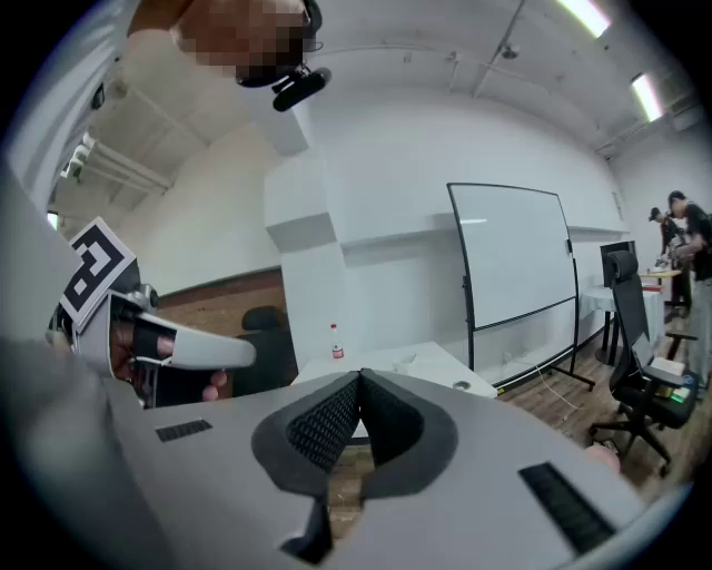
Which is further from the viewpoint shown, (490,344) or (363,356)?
(490,344)

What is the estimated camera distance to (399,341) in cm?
115.5

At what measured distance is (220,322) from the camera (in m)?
1.29

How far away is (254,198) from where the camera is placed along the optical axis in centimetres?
118.0

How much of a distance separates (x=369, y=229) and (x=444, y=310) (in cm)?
77.9

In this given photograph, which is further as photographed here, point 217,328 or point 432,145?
point 217,328

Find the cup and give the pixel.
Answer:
(404, 360)

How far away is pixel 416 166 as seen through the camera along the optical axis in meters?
1.07

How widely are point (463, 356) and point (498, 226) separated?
3.159ft

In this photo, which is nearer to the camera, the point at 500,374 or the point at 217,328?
the point at 500,374

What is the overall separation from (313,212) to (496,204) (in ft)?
3.75

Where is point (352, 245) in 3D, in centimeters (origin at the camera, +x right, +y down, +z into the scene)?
(-4.8, -25.8, 114.5)

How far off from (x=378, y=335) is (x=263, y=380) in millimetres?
875

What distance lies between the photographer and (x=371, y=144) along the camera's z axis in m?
1.08

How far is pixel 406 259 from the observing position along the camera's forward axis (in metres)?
1.18

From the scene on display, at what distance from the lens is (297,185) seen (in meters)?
0.94

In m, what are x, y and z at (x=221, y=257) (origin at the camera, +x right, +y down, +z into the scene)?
(-1.148, -0.210, 1.178)

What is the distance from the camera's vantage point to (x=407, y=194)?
1068 mm
